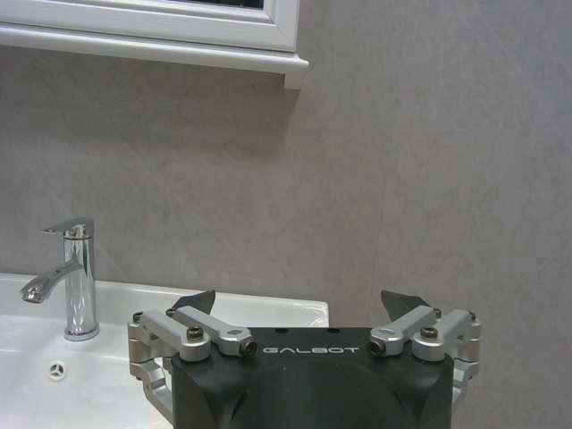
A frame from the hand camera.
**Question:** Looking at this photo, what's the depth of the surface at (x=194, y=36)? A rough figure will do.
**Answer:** 467 mm

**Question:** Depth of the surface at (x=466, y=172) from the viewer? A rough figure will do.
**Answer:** 614 mm

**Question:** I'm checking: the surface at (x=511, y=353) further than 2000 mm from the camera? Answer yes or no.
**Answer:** no

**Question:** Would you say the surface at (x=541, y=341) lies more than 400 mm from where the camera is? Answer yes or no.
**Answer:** yes

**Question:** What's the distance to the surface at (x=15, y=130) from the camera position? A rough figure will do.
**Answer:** 589 mm

